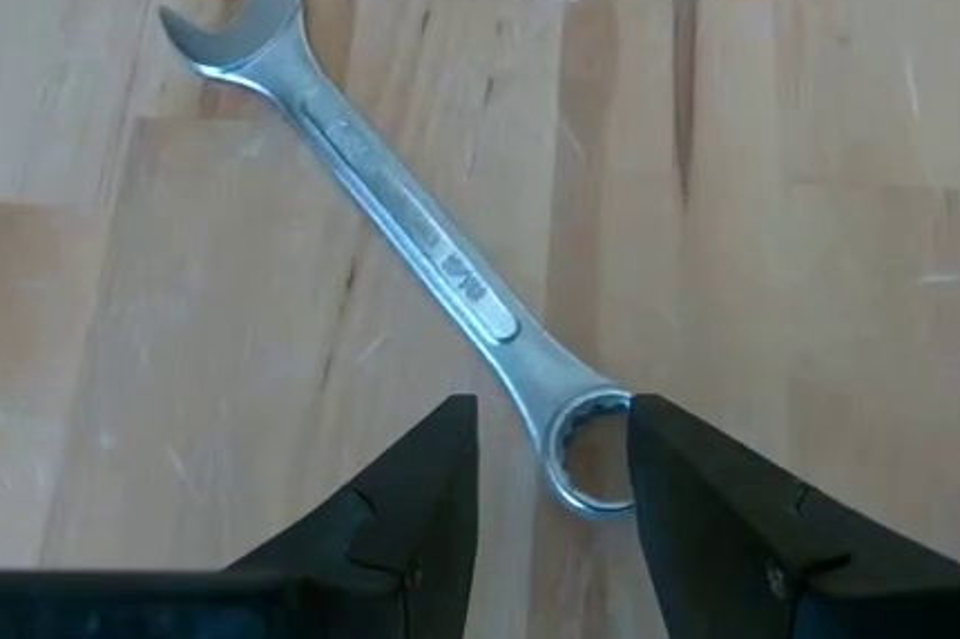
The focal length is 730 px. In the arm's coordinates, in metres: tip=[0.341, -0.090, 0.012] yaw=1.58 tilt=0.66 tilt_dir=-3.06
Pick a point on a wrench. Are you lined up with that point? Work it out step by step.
Wrench: at (405, 242)
Spot straight below the gripper: (561, 443)
Error right in the image ~ -0.029 m
Error up in the image ~ 0.038 m
Image right, in the arm's axes = (cos(yaw), sin(yaw)) = (cos(1.58), sin(1.58)) = (-0.009, 1.000)
Image up, in the arm's axes = (-sin(yaw), cos(yaw)) = (-1.000, -0.009)
Move = error right * image right + error up * image up = -0.029 * (-0.009, 1.000) + 0.038 * (-1.000, -0.009) = (-0.038, -0.029) m
Target = tip + move = (0.341, -0.090) + (-0.038, -0.029) = (0.303, -0.119) m
Length of the move = sqrt((-0.038)**2 + (-0.029)**2) = 0.048 m
Lined up (within 0.02 m)? 0.048 >= 0.02, so no
